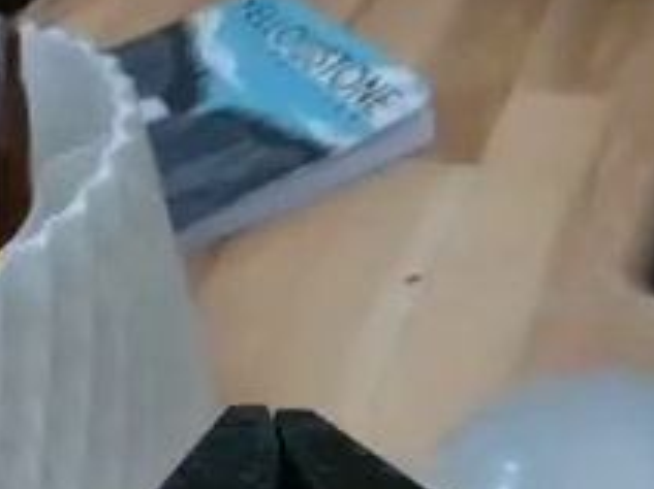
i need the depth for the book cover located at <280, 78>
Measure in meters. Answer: About 0.430 m.
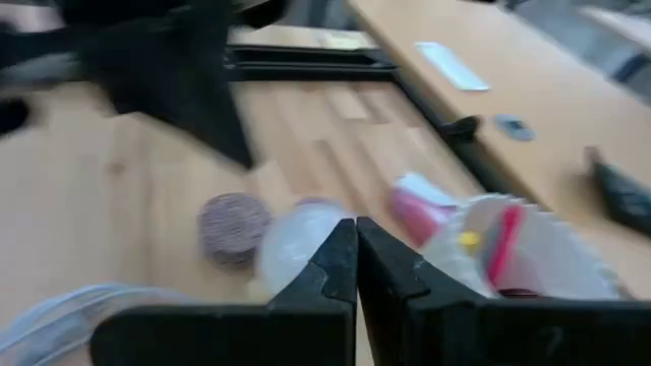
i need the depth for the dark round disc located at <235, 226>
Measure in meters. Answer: About 0.269 m.
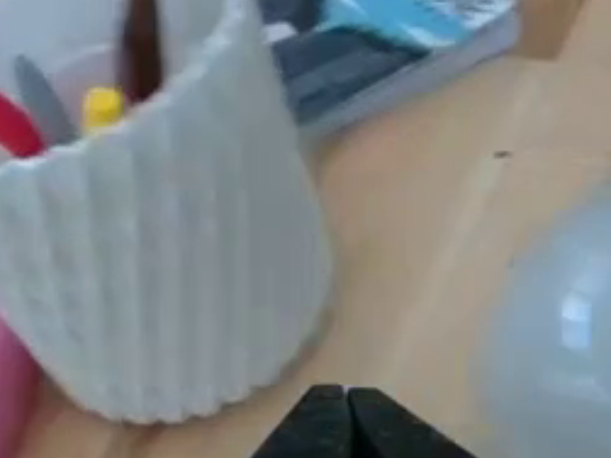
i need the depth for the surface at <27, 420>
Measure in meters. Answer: About 0.286 m.
